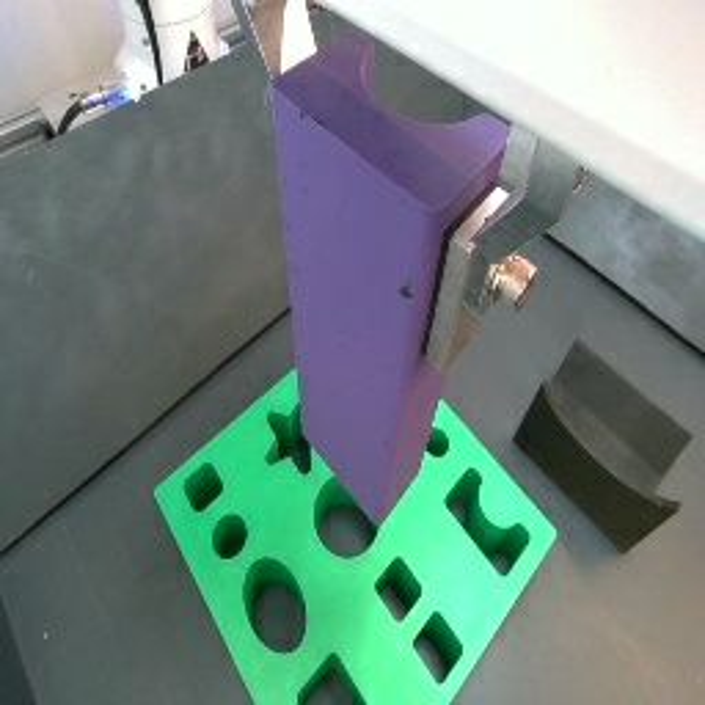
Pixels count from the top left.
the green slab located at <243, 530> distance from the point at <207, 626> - 6.3 cm.
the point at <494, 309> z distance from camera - 50.8 cm.
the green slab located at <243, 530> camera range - 34.7 cm.
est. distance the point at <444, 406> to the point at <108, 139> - 33.0 cm.
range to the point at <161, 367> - 41.5 cm.
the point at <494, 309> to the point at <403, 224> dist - 42.9 cm.
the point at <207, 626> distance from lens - 34.1 cm.
